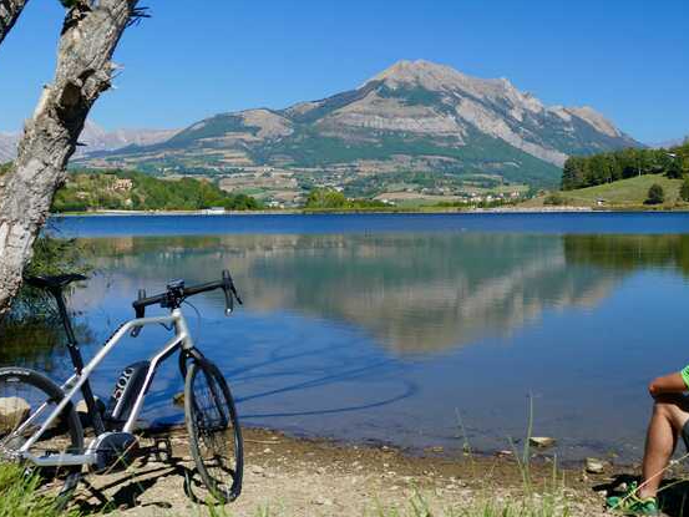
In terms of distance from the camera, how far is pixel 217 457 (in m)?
6.58

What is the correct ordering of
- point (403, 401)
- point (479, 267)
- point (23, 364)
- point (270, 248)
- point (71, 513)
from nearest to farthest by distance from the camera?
point (71, 513)
point (403, 401)
point (23, 364)
point (479, 267)
point (270, 248)

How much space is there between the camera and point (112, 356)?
1464 centimetres

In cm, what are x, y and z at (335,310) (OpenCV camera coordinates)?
(-22, 129, 2126)

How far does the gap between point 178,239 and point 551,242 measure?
26107 millimetres

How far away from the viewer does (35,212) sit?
5.94m

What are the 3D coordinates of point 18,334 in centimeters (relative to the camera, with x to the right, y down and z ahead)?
(-612, 143, 1611)

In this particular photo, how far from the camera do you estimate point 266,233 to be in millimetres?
77123

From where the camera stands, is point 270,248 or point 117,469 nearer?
point 117,469

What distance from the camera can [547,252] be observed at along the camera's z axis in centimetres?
4451

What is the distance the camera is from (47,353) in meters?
14.7

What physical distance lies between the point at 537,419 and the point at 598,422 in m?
0.70

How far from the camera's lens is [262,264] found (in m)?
36.0

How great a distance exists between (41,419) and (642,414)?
7.67 m

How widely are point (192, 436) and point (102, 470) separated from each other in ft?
2.05

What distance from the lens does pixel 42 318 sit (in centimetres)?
1702

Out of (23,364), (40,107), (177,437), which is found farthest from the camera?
(23,364)

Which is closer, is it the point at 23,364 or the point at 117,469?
the point at 117,469

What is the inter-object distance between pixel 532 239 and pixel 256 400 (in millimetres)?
50205

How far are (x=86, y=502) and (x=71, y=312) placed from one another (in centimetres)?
1369

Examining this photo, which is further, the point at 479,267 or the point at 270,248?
the point at 270,248

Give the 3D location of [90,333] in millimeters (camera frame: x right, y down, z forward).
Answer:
(-5066, 1491, 17145)

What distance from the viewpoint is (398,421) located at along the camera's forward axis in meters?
10.4
